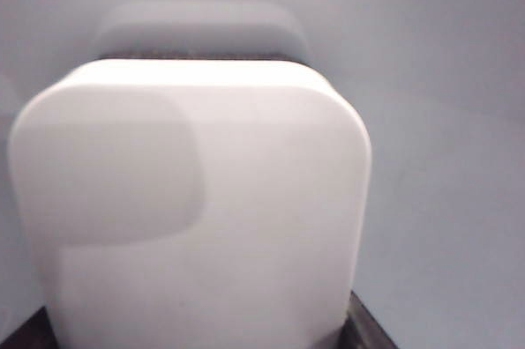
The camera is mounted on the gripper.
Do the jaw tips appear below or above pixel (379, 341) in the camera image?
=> above
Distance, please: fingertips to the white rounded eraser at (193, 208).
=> about 1.4 in
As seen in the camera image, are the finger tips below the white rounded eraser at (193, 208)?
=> yes
